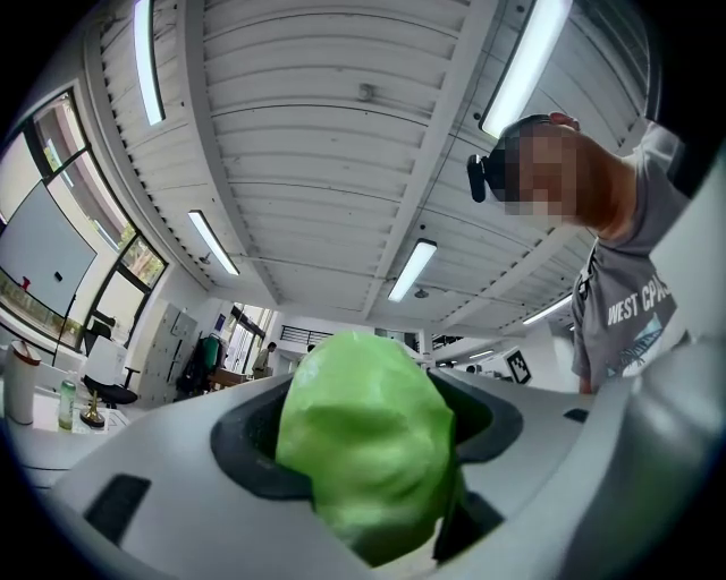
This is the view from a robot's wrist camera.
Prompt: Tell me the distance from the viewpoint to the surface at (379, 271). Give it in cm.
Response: Roughly 235.3 centimeters

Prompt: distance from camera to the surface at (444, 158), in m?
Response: Roughly 1.150 meters

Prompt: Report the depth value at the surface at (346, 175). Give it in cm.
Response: Roughly 138.2 centimeters

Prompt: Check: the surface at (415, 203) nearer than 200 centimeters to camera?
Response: Yes

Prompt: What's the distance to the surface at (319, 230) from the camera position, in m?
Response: Roughly 1.976 meters

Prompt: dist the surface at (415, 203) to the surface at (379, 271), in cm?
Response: Roughly 112.5 centimeters

